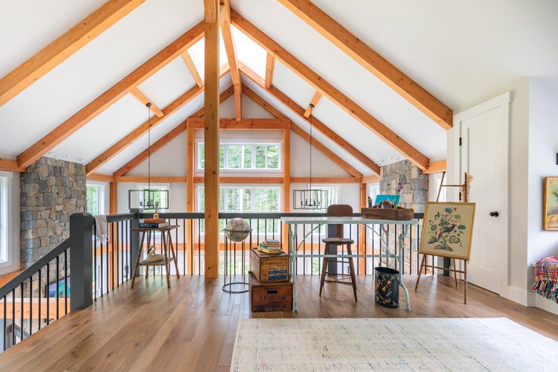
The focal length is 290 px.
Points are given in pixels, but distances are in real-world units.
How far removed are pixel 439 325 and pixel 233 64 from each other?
19.5 ft

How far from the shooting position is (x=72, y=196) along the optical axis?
6.31 m

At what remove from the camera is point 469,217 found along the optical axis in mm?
3102

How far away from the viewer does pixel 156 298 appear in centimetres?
302

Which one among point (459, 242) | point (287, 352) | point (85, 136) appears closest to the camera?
point (287, 352)

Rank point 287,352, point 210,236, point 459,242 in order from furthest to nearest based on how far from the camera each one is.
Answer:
1. point 210,236
2. point 459,242
3. point 287,352

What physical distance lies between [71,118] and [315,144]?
5977 millimetres

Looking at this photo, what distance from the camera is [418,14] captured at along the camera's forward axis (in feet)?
10.1

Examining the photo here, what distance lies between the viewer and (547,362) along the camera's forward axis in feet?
6.09

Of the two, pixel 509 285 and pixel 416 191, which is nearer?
pixel 509 285

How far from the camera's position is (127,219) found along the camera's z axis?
3605mm

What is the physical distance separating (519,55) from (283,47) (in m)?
3.60

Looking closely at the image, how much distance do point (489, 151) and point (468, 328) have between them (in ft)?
6.76

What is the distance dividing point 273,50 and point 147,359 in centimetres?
503

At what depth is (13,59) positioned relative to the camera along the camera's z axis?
3.37 meters

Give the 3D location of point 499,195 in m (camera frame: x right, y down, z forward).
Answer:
(2.45, 0.10, 3.17)

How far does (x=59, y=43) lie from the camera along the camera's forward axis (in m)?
3.46

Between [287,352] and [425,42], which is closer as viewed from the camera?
[287,352]

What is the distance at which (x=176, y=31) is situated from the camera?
4844 mm

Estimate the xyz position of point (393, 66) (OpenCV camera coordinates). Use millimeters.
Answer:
(1599, -1661, 3975)

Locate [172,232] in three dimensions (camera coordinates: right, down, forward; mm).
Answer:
(-3386, 1485, 9125)

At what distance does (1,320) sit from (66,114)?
4.41 meters
